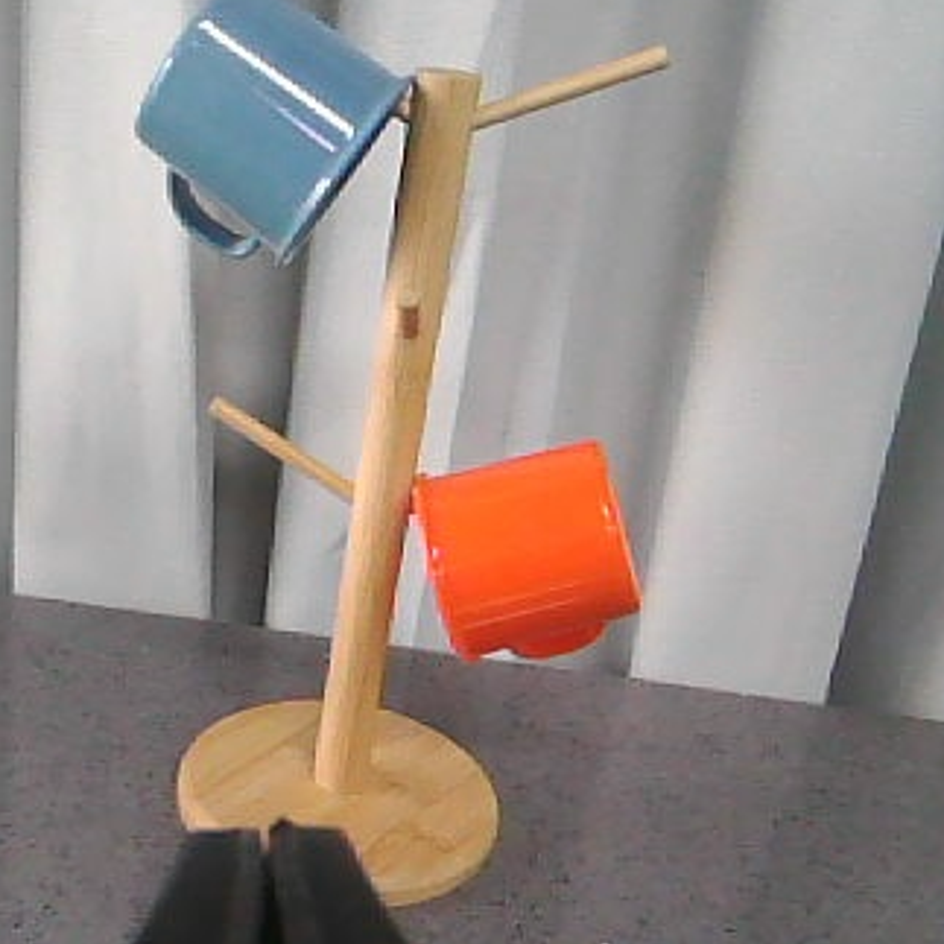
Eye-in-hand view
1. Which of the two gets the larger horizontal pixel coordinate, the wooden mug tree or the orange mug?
The orange mug.
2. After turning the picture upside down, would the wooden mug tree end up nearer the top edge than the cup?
Yes.
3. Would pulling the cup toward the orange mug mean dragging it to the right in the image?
Yes.
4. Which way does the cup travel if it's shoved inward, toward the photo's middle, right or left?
Right.
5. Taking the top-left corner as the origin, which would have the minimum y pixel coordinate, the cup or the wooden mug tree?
The cup.
